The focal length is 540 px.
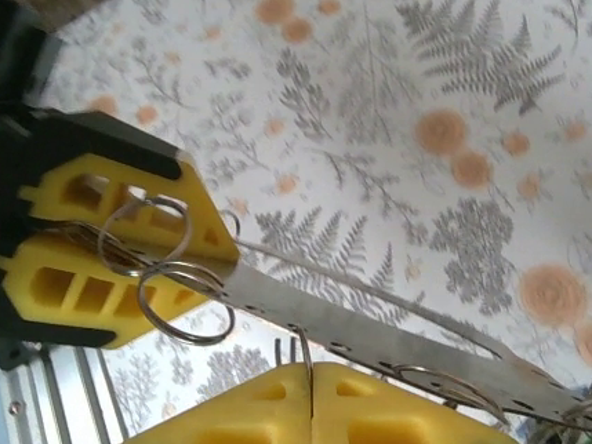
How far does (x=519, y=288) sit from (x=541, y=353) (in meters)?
0.043

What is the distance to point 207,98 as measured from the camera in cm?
50.0

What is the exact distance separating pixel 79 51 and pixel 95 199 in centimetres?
49.7

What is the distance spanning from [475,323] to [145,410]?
24.6cm

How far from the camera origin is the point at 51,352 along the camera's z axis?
447 millimetres

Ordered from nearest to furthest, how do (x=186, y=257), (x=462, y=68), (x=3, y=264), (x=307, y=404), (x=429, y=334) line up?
(x=307, y=404)
(x=3, y=264)
(x=186, y=257)
(x=429, y=334)
(x=462, y=68)

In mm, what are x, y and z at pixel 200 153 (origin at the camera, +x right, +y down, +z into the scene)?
(-85, -61, 479)

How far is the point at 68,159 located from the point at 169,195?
28 mm

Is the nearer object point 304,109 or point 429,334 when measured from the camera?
point 429,334

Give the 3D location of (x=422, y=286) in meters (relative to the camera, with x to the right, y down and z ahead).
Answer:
(0.090, 0.045, 0.385)

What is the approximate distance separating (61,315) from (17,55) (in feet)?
0.242

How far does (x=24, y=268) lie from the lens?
13.5 cm

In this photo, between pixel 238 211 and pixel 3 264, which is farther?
pixel 238 211

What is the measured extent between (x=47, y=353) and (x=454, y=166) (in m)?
0.360

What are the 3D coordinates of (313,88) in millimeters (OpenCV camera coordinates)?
(16, -118, 471)

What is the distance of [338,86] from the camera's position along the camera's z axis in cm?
46.5

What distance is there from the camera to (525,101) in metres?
0.413

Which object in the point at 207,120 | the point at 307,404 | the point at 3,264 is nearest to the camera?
the point at 307,404

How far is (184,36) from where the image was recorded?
0.538 metres

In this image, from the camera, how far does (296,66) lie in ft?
1.591

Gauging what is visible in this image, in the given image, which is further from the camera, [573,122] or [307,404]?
[573,122]

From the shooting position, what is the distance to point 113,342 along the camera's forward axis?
155mm

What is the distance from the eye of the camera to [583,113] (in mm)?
398
